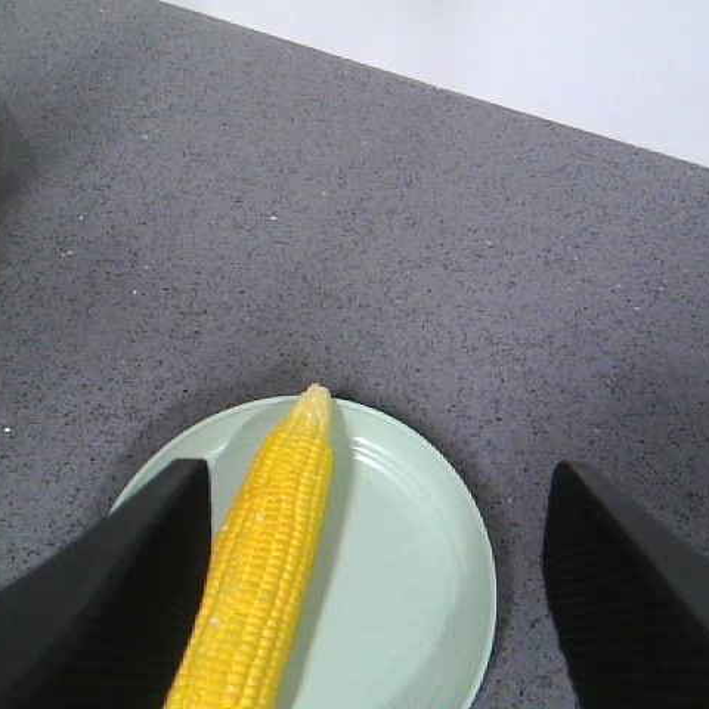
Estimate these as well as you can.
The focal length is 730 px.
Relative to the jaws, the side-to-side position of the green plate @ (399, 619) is 10 millimetres to the right.
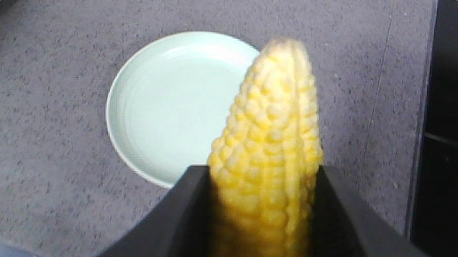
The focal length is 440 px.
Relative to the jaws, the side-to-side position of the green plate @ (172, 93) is 97 millimetres to the left.
